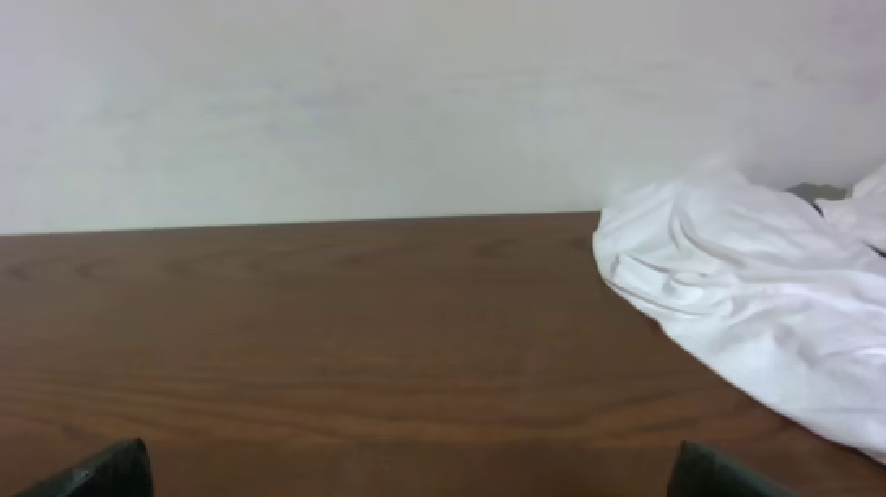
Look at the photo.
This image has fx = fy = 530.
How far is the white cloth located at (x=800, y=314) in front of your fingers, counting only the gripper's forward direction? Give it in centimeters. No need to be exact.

23

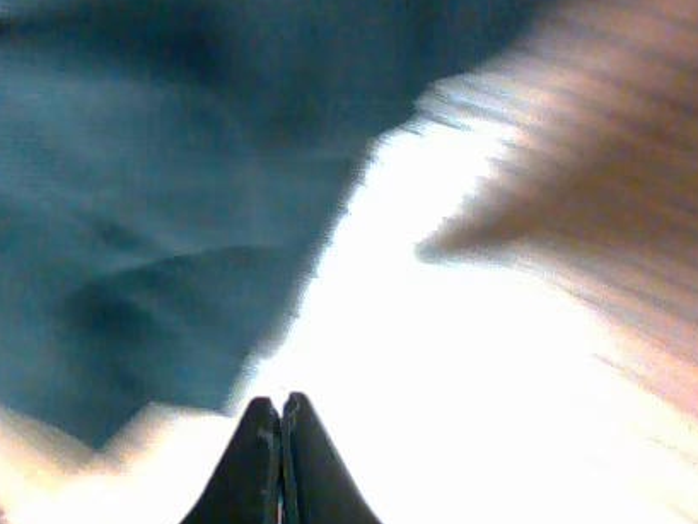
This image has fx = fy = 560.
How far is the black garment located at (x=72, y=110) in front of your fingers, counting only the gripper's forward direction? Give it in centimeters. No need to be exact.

6

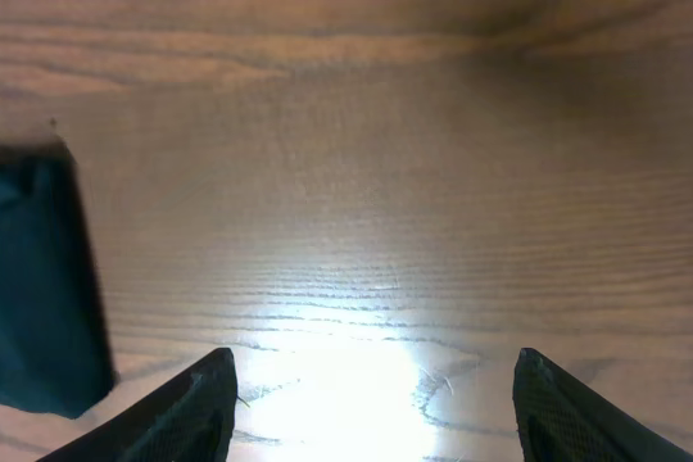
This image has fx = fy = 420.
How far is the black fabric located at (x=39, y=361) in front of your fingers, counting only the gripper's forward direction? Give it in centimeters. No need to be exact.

14

